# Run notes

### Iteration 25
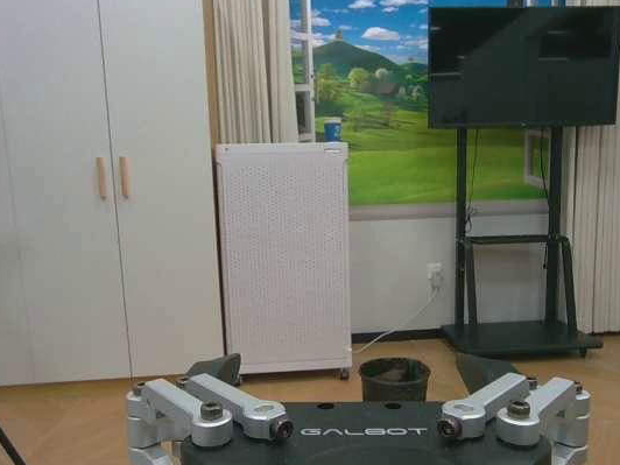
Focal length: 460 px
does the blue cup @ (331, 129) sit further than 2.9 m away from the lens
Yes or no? No

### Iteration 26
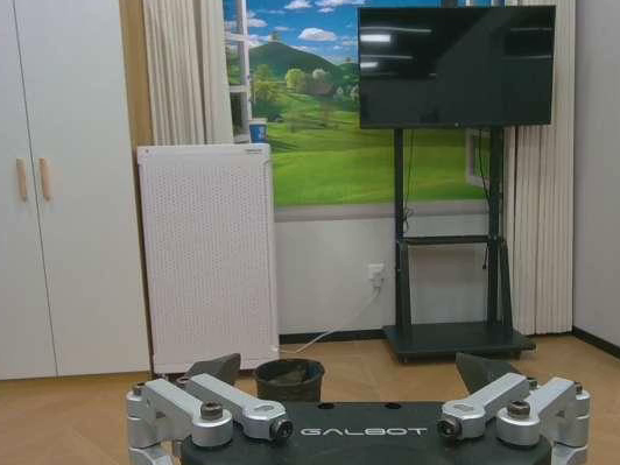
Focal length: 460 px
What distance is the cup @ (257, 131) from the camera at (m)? Approximately 2.06 m.
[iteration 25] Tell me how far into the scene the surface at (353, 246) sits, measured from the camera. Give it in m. It's about 2.42 m away.
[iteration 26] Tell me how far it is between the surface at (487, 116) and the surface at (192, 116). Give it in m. My estimate is 1.44 m.
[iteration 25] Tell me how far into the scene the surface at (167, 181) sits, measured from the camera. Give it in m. 1.91 m.
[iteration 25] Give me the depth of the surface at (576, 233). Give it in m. It's 2.42 m away.
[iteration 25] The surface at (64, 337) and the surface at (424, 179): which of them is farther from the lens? The surface at (424, 179) is the more distant one.
